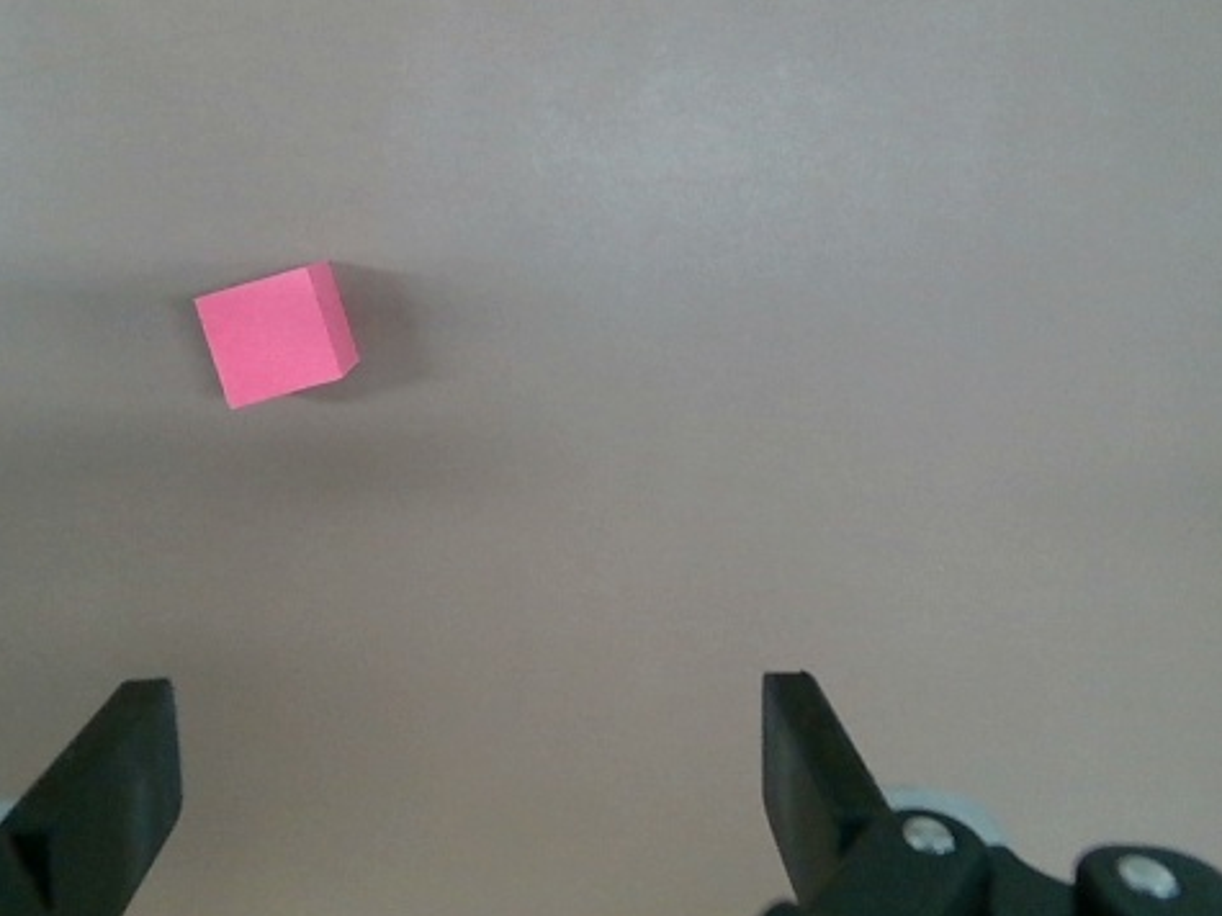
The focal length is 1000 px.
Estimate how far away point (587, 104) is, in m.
0.547
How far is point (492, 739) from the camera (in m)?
0.592
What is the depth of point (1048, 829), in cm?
60.6
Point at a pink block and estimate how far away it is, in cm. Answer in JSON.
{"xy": [279, 333], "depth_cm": 48.6}
